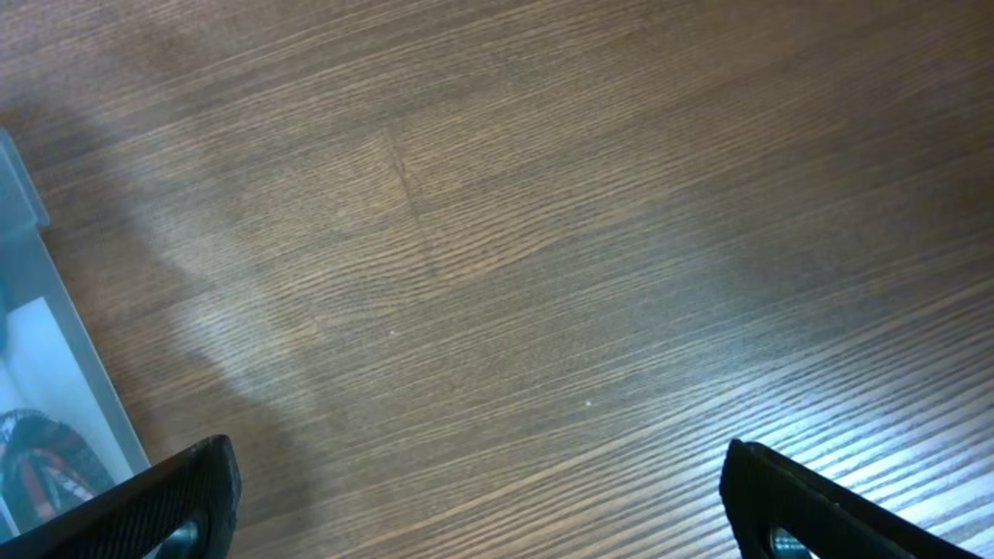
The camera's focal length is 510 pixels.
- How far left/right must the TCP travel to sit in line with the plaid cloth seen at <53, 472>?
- 212 mm left
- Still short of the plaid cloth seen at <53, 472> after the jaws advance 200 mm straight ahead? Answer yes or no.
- no
